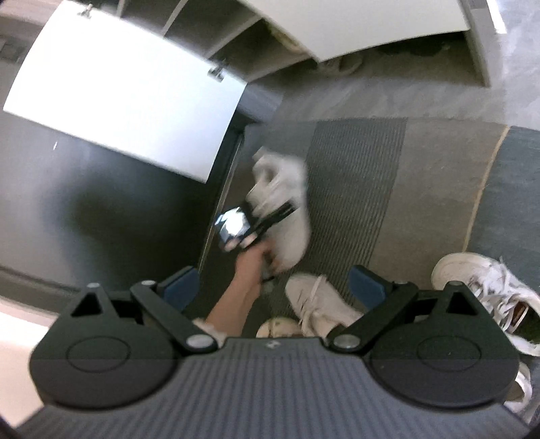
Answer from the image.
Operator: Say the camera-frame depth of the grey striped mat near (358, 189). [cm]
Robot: Somewhere near 59.5 cm.
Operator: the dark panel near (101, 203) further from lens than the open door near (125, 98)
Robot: Yes.
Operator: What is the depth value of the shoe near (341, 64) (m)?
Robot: Roughly 0.706 m from the viewpoint.
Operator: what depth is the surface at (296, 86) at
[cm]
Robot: About 89.4 cm from the camera.
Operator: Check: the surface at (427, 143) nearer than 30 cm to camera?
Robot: No.
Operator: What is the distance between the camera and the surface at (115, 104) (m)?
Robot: It's about 0.597 m away.
